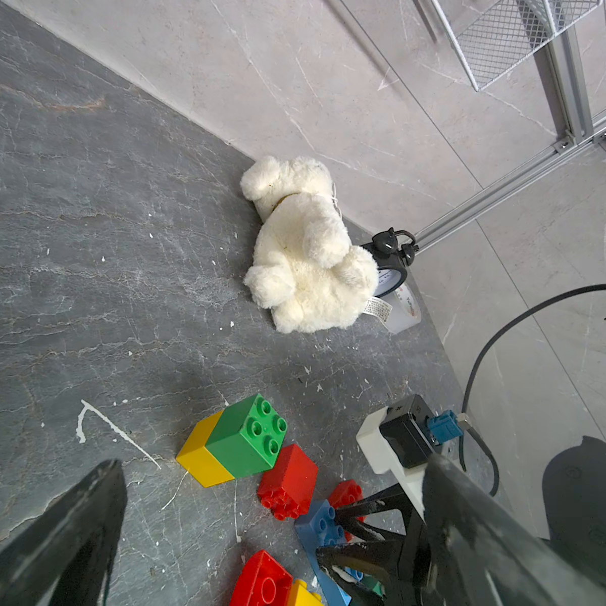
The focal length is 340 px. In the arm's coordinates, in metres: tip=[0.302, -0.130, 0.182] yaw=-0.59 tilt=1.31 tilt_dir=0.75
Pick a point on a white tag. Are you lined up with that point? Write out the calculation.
White tag: pixel (379, 309)
Where the gripper would land, going straight down: (74, 554)
Error right in the image ≈ 0.231 m
Error up in the image ≈ 0.234 m
Image right, in the arm's axes = (cos(yaw), sin(yaw)) = (cos(-0.59), sin(-0.59)) = (0.831, -0.556)
Image up, in the arm's axes = (-sin(yaw), cos(yaw)) = (0.556, 0.831)
Move = error right × image right + error up × image up = 0.231 × (0.831, -0.556) + 0.234 × (0.556, 0.831) = (0.322, 0.066) m
Goal = tip + move = (0.302, -0.130) + (0.322, 0.066) = (0.624, -0.064) m
Length of the move = √(0.322² + 0.066²) = 0.329 m
Lined up (within 0.02 m)? 0.329 ≥ 0.02, so no
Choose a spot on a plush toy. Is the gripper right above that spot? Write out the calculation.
Plush toy: pixel (306, 252)
Where the gripper would land, going straight down: (74, 554)
Error right in the image ≈ 0.102 m
Error up in the image ≈ 0.228 m
Image right, in the arm's axes = (cos(yaw), sin(yaw)) = (cos(-0.59), sin(-0.59)) = (0.831, -0.556)
Image up, in the arm's axes = (-sin(yaw), cos(yaw)) = (0.556, 0.831)
Move = error right × image right + error up × image up = 0.102 × (0.831, -0.556) + 0.228 × (0.556, 0.831) = (0.212, 0.133) m
Goal = tip + move = (0.302, -0.130) + (0.212, 0.133) = (0.514, 0.003) m
Length of the move = √(0.212² + 0.133²) = 0.250 m
Lined up (within 0.02 m)? 0.250 ≥ 0.02, so no
